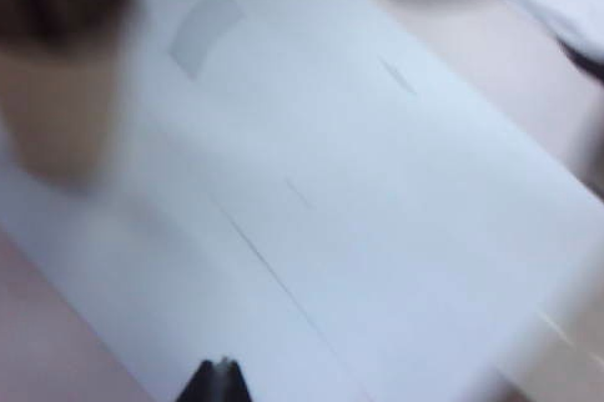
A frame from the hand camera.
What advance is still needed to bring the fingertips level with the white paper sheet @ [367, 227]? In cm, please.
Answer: 18.2 centimetres
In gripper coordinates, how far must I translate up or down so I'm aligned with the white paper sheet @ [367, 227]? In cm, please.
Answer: 10.2 centimetres down
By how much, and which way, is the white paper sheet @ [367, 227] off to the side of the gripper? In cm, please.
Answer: 5.6 centimetres right
